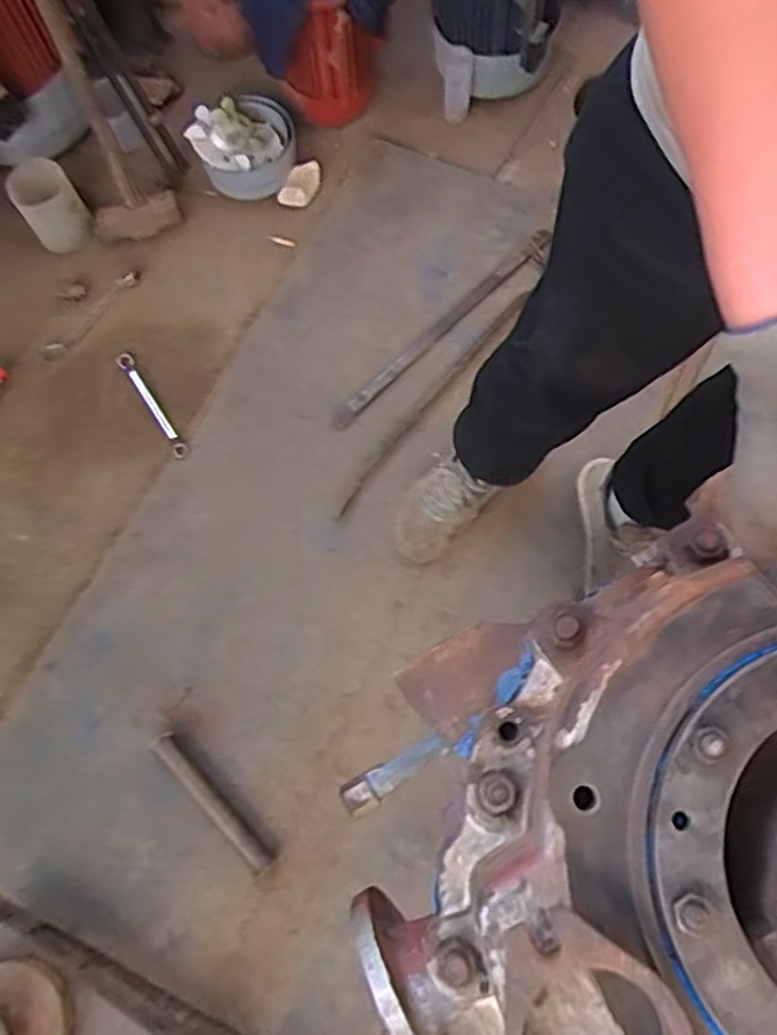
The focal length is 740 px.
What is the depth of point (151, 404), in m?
1.35
